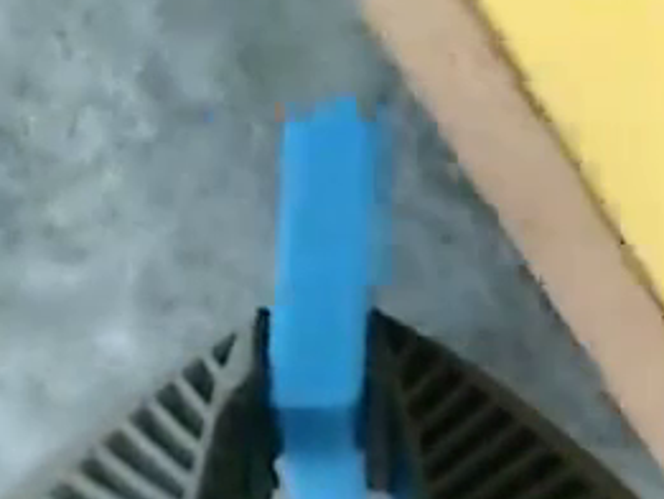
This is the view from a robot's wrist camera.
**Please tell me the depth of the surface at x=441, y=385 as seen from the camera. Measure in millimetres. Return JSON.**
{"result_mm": 112}

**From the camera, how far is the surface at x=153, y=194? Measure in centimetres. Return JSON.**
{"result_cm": 12}

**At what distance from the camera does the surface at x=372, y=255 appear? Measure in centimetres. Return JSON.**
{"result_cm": 12}

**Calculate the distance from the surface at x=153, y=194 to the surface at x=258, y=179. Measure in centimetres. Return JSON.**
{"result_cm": 1}

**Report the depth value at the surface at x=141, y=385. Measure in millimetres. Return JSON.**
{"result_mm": 131}

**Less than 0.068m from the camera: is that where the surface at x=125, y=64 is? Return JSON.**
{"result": false}

